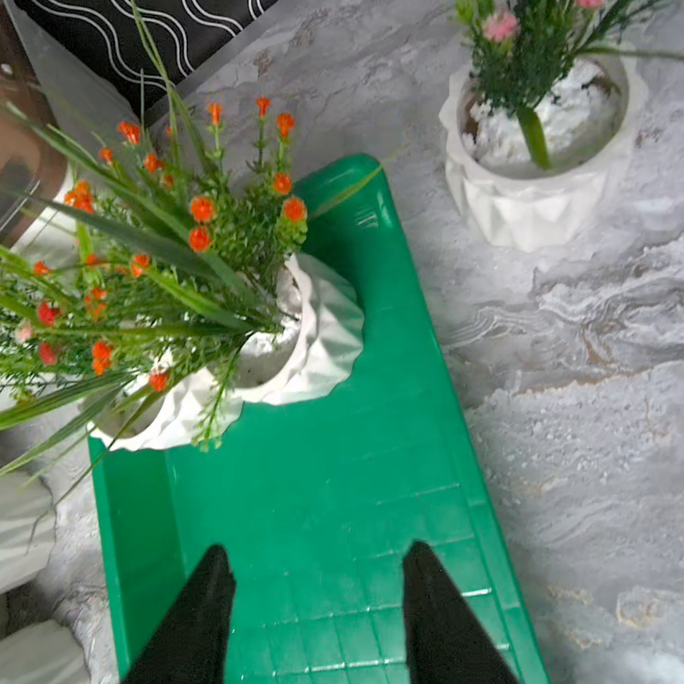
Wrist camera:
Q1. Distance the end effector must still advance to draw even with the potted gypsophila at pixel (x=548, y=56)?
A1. about 13.3 cm

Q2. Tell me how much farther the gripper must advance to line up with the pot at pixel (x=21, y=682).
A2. about 11.9 cm

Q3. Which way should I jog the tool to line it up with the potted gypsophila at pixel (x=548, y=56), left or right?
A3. right

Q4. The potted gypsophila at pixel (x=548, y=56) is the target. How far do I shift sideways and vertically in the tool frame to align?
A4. right: 8.5 cm and up: 9.3 cm

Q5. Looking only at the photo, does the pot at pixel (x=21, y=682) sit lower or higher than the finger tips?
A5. lower

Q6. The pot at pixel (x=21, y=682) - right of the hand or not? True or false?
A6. false

